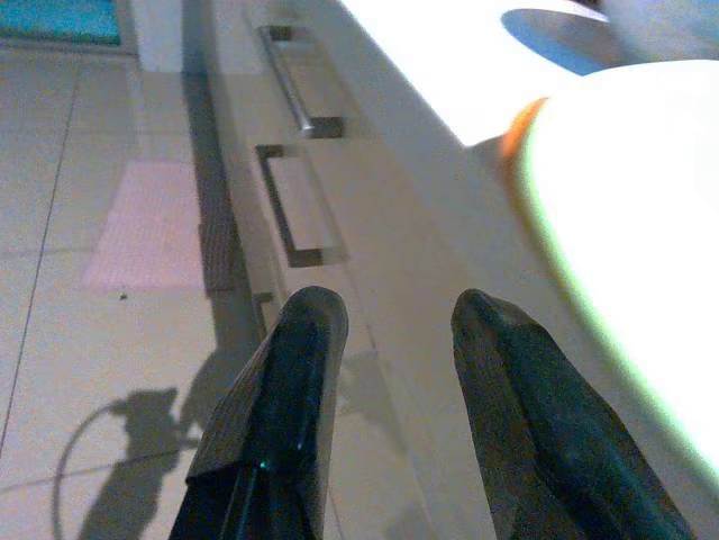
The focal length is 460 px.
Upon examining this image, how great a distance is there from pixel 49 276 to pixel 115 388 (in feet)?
1.053

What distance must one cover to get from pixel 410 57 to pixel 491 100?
0.045 m

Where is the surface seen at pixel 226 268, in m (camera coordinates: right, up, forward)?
(-0.312, 0.013, 1.027)

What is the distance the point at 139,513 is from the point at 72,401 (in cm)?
24.5

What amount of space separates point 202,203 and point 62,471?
683mm

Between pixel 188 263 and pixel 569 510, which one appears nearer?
pixel 569 510

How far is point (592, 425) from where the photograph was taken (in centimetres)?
6.0

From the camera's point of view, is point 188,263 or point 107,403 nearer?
point 107,403

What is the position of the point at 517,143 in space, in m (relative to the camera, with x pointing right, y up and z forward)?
(0.044, 0.037, 0.127)

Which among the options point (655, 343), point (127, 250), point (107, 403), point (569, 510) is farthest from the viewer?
point (127, 250)

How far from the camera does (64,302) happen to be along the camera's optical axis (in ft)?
2.993

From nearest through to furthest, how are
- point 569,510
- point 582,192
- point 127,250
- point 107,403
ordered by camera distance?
point 569,510 → point 582,192 → point 107,403 → point 127,250

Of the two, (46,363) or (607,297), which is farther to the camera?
(46,363)

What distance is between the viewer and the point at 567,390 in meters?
0.065

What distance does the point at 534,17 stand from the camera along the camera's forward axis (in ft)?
0.981

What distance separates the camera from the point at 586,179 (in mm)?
117

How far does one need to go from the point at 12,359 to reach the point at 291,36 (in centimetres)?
80.2

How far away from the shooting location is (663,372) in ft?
0.267

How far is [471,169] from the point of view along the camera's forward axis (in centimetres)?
14.7

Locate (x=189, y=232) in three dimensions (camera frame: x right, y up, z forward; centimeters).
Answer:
(-42.2, 10.2, 109.0)

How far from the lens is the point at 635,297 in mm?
94

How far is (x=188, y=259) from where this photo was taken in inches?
40.52

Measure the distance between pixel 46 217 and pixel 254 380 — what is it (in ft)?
4.068
